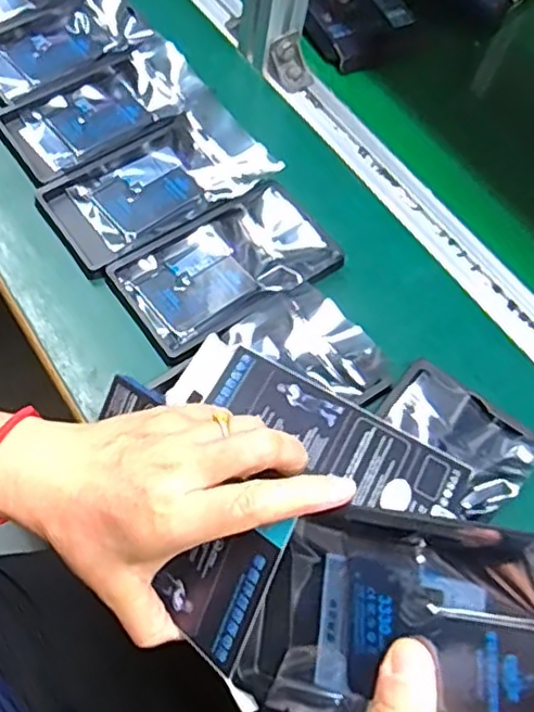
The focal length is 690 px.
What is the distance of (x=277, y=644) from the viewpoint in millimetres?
330

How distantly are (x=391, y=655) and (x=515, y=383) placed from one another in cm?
28.4

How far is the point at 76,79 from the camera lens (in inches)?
23.13

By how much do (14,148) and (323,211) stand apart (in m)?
0.268

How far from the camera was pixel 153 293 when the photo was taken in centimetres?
50.6

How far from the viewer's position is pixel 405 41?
66.2 cm

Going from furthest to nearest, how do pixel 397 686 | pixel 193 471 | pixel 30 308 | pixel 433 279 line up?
1. pixel 433 279
2. pixel 30 308
3. pixel 193 471
4. pixel 397 686

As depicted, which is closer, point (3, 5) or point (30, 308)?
point (30, 308)

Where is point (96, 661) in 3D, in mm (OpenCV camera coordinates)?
(-154, 273, 599)

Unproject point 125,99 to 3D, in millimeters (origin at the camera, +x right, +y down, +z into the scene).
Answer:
(-126, -225, 592)

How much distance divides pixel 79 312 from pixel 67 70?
248mm

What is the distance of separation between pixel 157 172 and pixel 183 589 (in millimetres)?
346

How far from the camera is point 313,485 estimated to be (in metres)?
0.306

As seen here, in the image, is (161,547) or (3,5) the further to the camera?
(3,5)

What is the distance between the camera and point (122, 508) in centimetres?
31.2

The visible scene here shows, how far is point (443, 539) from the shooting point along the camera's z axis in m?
0.286

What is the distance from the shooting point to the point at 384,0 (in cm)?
67.8

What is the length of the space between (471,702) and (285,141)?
469mm

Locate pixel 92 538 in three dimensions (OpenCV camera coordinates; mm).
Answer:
(-84, 87, 318)

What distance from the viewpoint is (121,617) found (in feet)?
1.090

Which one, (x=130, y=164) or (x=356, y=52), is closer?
(x=130, y=164)

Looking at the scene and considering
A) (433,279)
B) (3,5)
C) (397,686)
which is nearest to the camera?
(397,686)

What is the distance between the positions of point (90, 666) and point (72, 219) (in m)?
0.392
